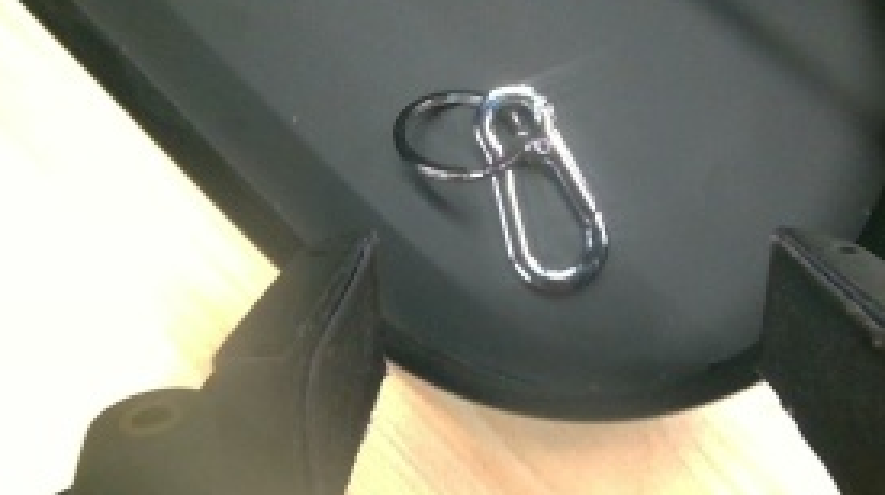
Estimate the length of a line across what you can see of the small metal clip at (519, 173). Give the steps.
Actual size ≈ 5.6 cm
Edge pixels: (439, 93), (603, 257)
Size in the image = √((603 − 439)² + (257 − 93)²) = 232 px
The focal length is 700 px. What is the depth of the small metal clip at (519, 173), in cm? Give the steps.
Distance from the camera = focal length × actual size ÷ size in the image = 700 × 5.6 ÷ 232 = 16.9 cm
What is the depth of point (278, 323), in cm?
7.7
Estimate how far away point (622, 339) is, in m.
0.163
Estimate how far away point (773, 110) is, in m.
0.165
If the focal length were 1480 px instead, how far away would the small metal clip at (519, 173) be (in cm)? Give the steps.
Distance from the camera = focal length × actual size ÷ size in the image = 1480 × 5.6 ÷ 232 = 35.7 cm
